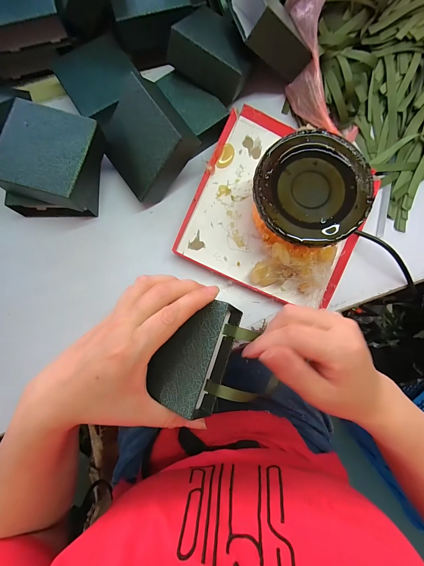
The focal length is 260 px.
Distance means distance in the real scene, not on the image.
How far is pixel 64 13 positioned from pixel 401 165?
0.452m

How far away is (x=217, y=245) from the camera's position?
0.327 meters

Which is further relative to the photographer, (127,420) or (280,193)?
(280,193)

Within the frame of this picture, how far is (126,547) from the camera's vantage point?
0.181m

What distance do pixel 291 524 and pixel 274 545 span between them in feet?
0.059

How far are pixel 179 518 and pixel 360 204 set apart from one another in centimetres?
31.2

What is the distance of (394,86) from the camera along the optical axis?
34.4 cm

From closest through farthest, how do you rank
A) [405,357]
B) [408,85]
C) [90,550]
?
[90,550] → [408,85] → [405,357]

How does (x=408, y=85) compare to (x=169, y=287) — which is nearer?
(x=169, y=287)

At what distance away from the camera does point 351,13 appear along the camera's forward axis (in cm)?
31.7

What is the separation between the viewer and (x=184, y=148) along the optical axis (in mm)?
278

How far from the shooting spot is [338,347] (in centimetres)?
18.6

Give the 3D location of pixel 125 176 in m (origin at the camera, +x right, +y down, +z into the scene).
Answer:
(-0.105, -0.130, 0.317)

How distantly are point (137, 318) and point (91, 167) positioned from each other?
0.192m

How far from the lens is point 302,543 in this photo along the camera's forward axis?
0.180m

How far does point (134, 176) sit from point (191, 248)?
10.7 centimetres

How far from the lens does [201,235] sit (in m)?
0.327

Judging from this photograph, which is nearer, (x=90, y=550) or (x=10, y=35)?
(x=90, y=550)

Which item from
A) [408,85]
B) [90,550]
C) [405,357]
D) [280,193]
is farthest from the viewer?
[405,357]

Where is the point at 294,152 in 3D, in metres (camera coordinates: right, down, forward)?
(0.083, -0.132, 0.264)

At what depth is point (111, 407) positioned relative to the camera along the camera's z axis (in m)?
0.198

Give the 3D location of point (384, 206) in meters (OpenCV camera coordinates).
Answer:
(0.223, -0.099, 0.338)

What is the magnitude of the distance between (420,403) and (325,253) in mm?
681
